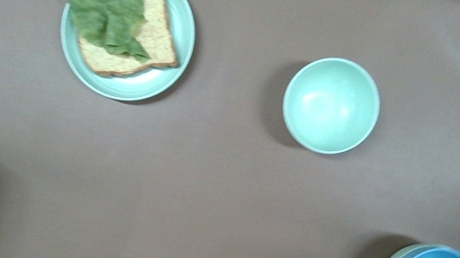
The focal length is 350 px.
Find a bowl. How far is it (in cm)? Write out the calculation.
Location: (330, 97)
Edges: (283, 105), (379, 105)
Size in pixels = 379 − 283 = 96 px
True size ≈ 13.7 cm
Depth = focal length × true size ÷ size in pixels = 350 × 13.7 ÷ 96 = 49.9 cm
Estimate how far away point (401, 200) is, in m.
0.561
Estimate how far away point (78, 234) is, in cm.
57.6
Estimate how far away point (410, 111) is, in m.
0.548
